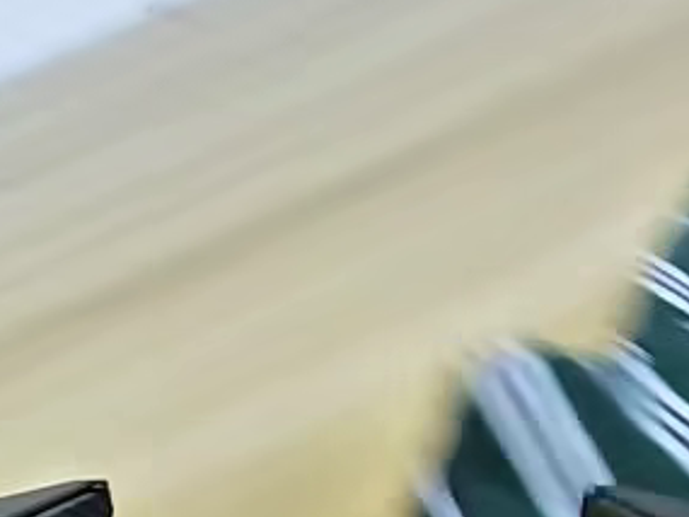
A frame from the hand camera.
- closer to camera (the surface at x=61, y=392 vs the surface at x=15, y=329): the surface at x=61, y=392
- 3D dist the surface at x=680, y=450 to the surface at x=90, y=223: 32.9 cm
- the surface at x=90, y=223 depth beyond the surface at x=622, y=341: 19.5 cm
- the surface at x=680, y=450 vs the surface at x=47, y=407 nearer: the surface at x=680, y=450
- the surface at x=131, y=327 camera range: 30.4 cm
